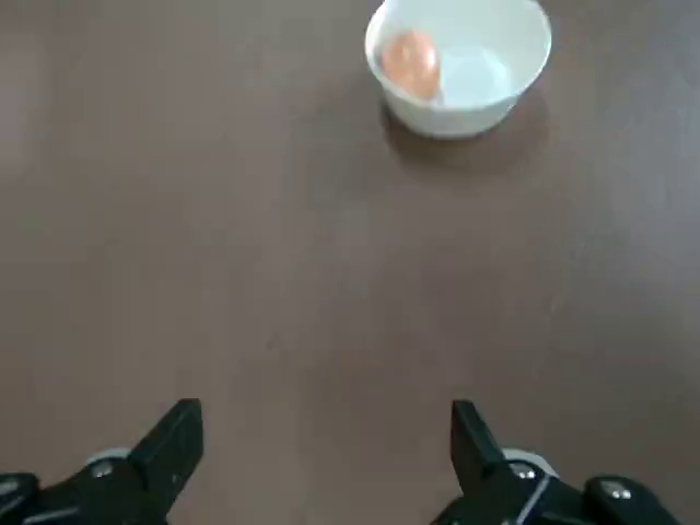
What depth does the camera see pixel (59, 117) at in centimeters?
Answer:
about 35.4 cm
Where in the image can you see the egg?
Answer:
(410, 63)
Estimate the camera's range to pixel (505, 101). In centimeters, please.
Answer:
about 26.5 cm
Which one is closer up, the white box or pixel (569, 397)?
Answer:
No white box in view, so I can't say.
